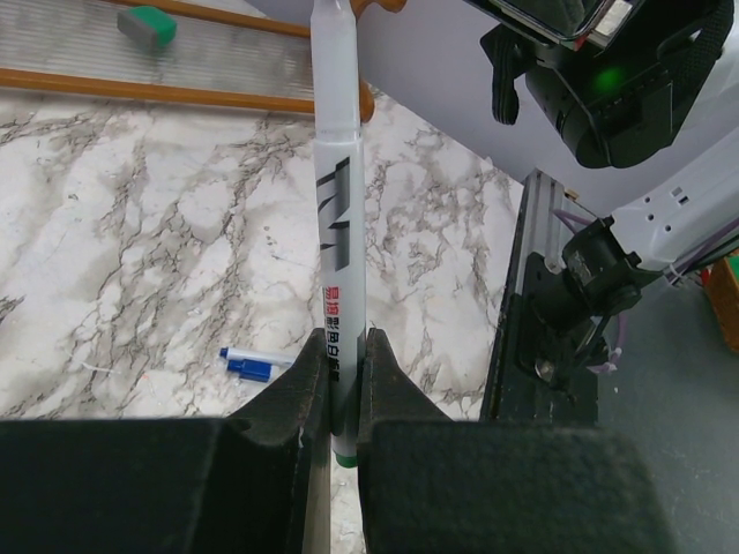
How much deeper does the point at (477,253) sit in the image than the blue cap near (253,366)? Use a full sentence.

From the camera, the point at (477,253) is more distant than the blue cap near (253,366) by 22.4cm.

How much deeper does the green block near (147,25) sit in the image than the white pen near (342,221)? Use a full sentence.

From the camera, the green block near (147,25) is more distant than the white pen near (342,221) by 39.6cm.

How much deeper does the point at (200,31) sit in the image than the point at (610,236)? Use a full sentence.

From the camera, the point at (200,31) is more distant than the point at (610,236) by 13.1cm.

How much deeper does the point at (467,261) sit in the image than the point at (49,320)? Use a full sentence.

From the camera, the point at (467,261) is more distant than the point at (49,320) by 24.3cm.

